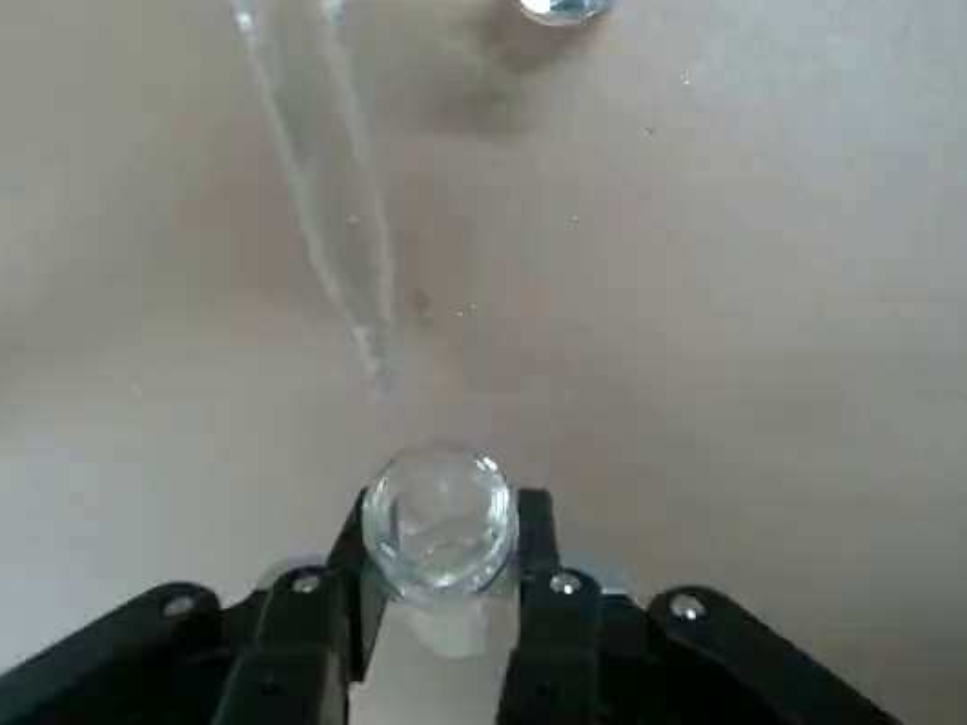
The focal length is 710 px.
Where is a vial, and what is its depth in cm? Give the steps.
Position in the image: (439, 523)
Endpoints: (430, 446), (449, 601)
Size in the image = √((449 − 430)² + (601 − 446)²) = 156 px
Actual size ≈ 2.8 cm
Depth = focal length × actual size ÷ size in the image = 710 × 2.8 ÷ 156 = 12.7 cm
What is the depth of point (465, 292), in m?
0.325
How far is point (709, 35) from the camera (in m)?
0.343
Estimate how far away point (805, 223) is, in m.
0.316
